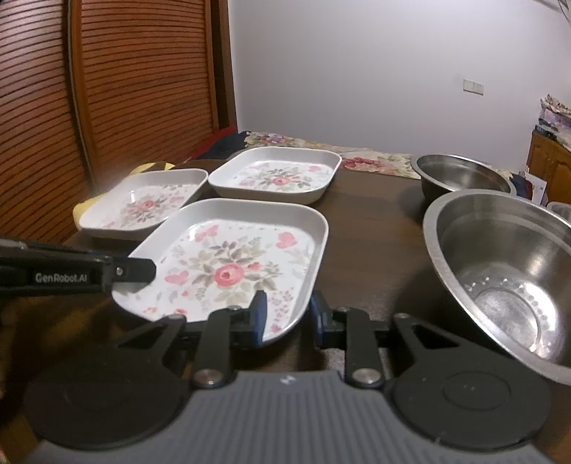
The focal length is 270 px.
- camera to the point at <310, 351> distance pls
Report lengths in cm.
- 14.1 centimeters, roughly.
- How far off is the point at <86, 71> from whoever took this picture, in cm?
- Depth: 54.5 centimeters.
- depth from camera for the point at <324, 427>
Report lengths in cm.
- 4.2 centimeters.
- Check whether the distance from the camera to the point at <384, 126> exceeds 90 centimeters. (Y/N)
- Y
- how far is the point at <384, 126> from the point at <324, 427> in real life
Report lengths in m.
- About 2.198 meters.
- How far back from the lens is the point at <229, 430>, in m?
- The depth is 0.041 meters.
